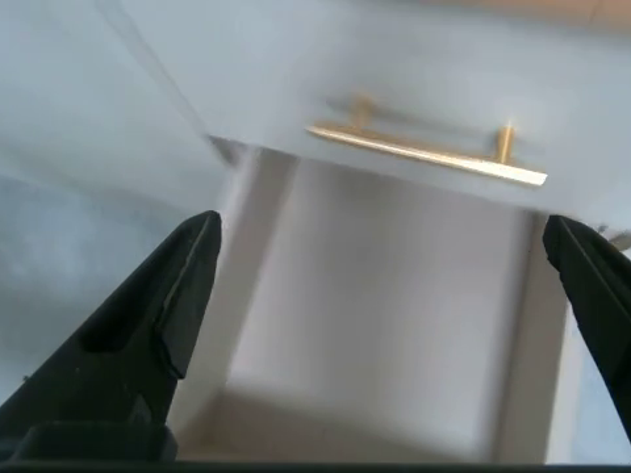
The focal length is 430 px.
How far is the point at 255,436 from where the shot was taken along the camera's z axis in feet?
1.76

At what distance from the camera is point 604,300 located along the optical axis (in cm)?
9.1

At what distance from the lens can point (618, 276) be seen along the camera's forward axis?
9.0 cm

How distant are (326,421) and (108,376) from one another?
1.601 ft

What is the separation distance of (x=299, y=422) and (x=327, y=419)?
3.6 cm

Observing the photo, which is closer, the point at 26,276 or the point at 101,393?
the point at 101,393

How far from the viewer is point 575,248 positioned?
0.10 meters

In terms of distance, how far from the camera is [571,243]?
0.11 meters

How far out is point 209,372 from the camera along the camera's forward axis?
50.6cm

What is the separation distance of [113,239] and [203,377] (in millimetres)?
564

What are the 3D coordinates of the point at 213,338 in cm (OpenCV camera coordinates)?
(-11.2, 11.4, 49.2)

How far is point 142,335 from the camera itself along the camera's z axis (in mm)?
87

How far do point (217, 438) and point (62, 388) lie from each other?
21.01 inches

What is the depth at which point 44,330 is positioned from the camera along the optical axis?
949mm

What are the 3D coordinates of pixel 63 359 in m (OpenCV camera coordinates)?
(-0.043, 0.021, 0.077)

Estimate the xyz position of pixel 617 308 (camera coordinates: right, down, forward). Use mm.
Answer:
(64, 15, 85)

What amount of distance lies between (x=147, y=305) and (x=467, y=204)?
47.0 centimetres

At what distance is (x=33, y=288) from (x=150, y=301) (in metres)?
1.05

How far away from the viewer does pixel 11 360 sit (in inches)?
37.42
